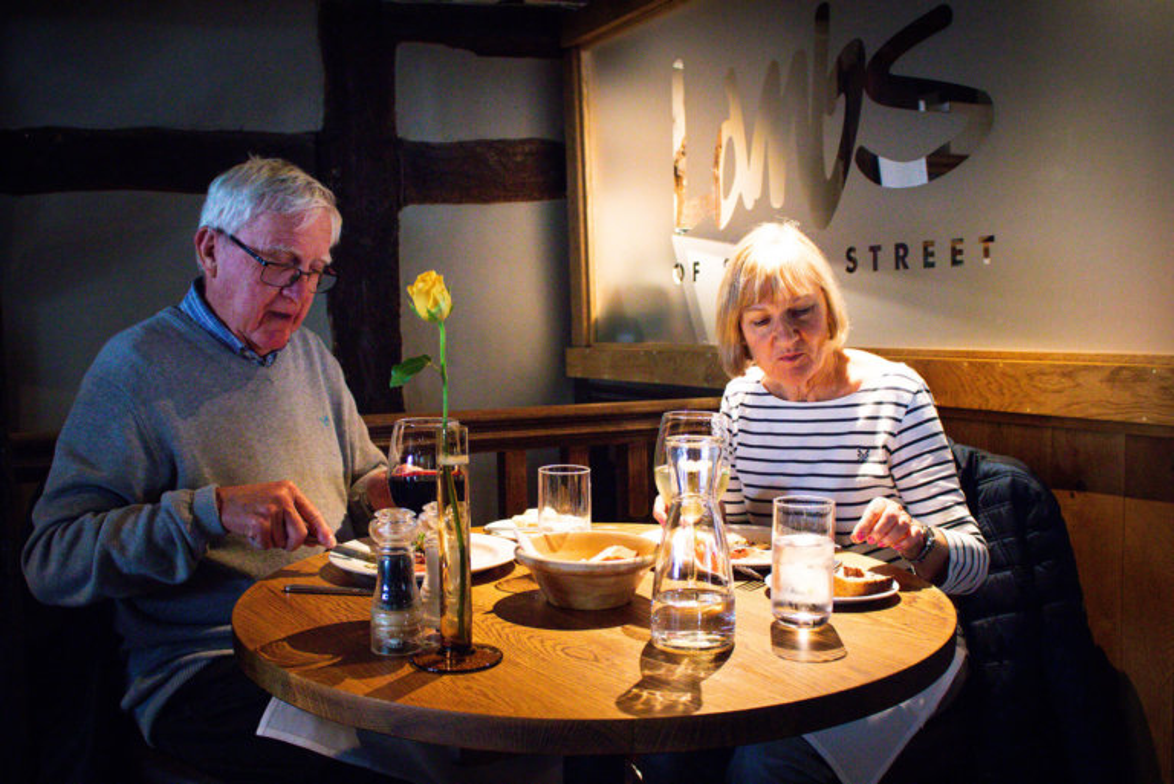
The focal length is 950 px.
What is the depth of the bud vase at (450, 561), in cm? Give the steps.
Endpoints: (465, 427), (436, 673)
True span ~ 28.8 cm
Span in the image = sqrt((465 - 436)**2 + (673 - 427)**2) = 248 px
Depth = focal length * true span / span in the image = 950 * 28.8 / 248 = 110.3 cm
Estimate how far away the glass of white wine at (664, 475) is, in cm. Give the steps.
Endpoints: (667, 412), (667, 506)
True span ~ 15.3 cm
Span in the image = 506 - 412 = 94 px
Depth = focal length * true span / span in the image = 950 * 15.3 / 94 = 154.6 cm
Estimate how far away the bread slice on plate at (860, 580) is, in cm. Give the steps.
Endpoints: (833, 580), (894, 580)
True span ~ 8.6 cm
Span in the image = 894 - 833 = 61 px
Depth = focal length * true span / span in the image = 950 * 8.6 / 61 = 133.9 cm
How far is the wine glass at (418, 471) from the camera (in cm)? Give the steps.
Endpoints: (423, 417), (416, 513)
True span ~ 13.0 cm
Span in the image = sqrt((423 - 416)**2 + (513 - 417)**2) = 96 px
Depth = focal length * true span / span in the image = 950 * 13.0 / 96 = 128.6 cm
